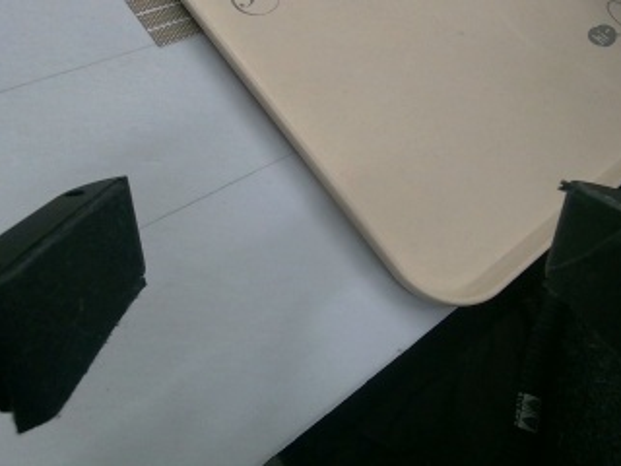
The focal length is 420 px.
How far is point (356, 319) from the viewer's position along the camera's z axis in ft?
0.601

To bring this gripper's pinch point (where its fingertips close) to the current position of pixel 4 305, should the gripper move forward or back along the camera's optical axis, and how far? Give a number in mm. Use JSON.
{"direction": "back", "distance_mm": 51}

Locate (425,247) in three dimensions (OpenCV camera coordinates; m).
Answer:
(0.056, 0.007, 0.202)

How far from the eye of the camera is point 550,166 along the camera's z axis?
24.0cm

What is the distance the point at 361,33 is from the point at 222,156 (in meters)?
0.121

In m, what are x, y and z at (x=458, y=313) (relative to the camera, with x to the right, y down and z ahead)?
(0.093, 0.051, 0.263)

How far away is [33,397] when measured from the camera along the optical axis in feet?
0.205

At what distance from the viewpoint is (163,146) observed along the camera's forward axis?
0.199 metres

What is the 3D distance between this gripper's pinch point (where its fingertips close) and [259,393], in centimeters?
9.0

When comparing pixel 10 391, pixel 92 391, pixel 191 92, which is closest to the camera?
pixel 10 391

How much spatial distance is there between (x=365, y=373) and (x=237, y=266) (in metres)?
0.070

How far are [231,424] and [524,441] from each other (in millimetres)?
171

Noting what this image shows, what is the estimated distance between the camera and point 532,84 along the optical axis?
0.872ft

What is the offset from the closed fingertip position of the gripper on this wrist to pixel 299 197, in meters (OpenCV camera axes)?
(-0.011, -0.013, 0.096)

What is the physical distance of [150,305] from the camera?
6.62 inches

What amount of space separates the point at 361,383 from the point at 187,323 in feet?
0.246

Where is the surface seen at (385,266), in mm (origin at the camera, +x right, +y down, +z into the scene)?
(35, 16, 197)

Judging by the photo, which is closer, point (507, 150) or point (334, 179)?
point (334, 179)

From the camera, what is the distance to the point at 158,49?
0.223 m

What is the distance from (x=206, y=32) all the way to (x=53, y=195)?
0.117 meters

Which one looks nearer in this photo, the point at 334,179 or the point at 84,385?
the point at 84,385

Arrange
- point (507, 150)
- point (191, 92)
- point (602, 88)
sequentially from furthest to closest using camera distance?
1. point (602, 88)
2. point (507, 150)
3. point (191, 92)

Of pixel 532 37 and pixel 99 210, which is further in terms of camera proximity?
pixel 532 37

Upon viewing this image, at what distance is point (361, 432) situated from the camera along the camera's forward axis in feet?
0.654

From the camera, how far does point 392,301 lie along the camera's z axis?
0.625 ft

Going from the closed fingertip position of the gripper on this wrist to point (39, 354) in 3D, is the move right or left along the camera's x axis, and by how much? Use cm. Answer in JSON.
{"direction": "left", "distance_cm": 4.7}
